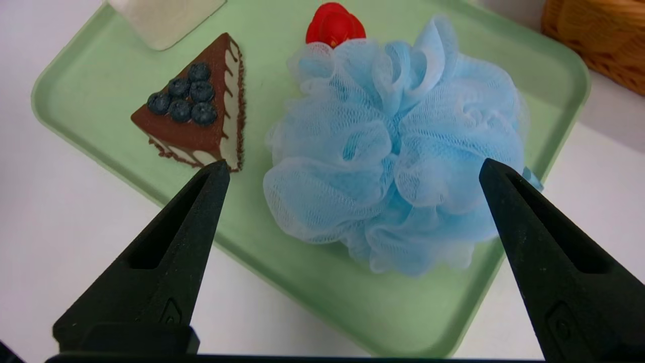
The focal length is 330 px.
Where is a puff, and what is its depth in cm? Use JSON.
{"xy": [398, 146], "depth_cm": 14.8}
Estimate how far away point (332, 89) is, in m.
0.163
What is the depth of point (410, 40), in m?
0.269
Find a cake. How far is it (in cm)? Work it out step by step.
Position in the image: (197, 108)
Edges: (177, 75), (242, 150)
Apparent size = √((242 − 177)² + (150 − 75)²) = 99 px
Actual size ≈ 6.6 cm
Distance from the camera = focal length × actual size / apparent size = 330 × 6.6 / 99 = 22.0 cm
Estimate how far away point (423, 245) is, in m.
0.164
